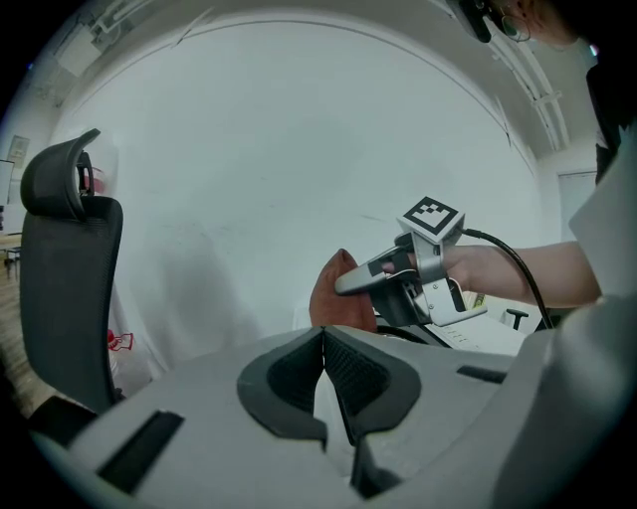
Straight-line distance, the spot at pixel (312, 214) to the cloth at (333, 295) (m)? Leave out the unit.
0.285
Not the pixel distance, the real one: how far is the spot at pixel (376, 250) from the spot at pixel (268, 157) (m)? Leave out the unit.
0.439
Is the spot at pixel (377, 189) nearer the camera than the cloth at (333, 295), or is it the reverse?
cloth at (333, 295)
